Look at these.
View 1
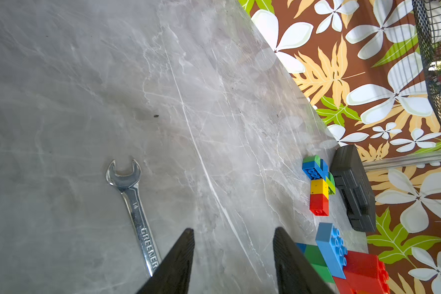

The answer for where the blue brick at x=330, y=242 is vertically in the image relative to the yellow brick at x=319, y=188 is down.
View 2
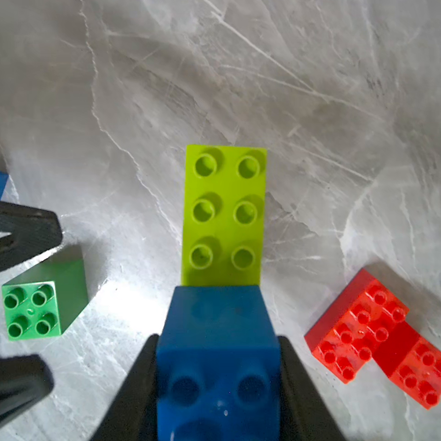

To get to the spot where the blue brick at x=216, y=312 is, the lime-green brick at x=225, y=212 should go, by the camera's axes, 0.4 centimeters left, 2.7 centimeters down and 2.3 centimeters back.
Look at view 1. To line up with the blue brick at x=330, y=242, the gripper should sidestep right.
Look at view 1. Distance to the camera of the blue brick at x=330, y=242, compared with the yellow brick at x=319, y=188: closer.
